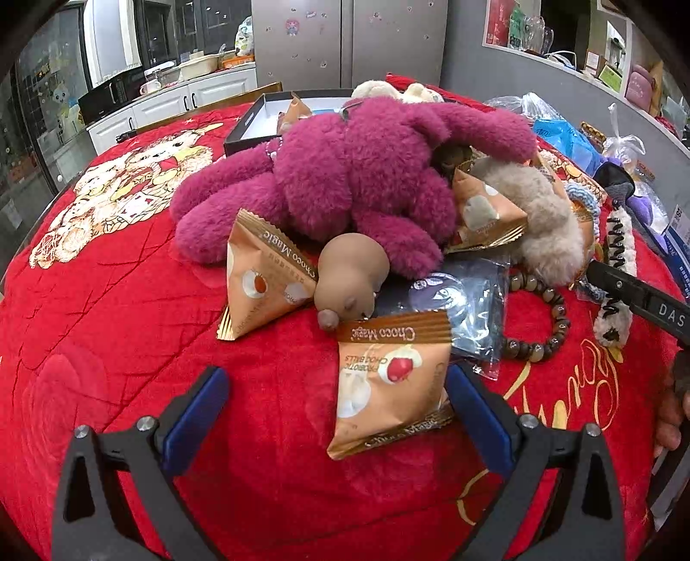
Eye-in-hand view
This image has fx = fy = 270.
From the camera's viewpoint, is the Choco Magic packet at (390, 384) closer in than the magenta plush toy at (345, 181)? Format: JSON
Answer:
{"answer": true}
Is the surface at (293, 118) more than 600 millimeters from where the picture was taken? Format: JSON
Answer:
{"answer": false}
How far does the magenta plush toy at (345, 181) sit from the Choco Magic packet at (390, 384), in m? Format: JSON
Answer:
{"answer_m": 0.093}
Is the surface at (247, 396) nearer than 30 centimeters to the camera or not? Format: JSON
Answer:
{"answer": true}
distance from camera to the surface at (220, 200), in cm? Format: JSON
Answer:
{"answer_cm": 13.2}
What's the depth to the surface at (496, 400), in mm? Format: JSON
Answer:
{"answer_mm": 75}
